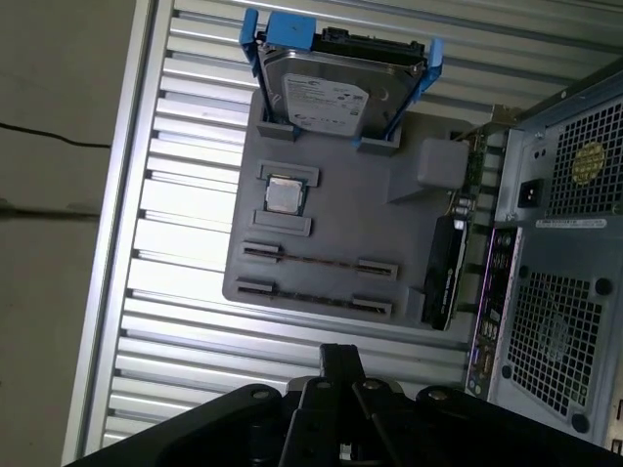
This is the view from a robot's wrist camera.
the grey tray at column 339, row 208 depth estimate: 15 inches
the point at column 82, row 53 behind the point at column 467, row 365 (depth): 32 inches
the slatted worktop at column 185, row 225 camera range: 15 inches
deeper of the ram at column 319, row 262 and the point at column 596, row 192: the ram at column 319, row 262
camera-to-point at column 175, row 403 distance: 15 inches
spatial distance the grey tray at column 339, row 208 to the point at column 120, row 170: 8 inches
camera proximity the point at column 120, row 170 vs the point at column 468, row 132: the point at column 468, row 132
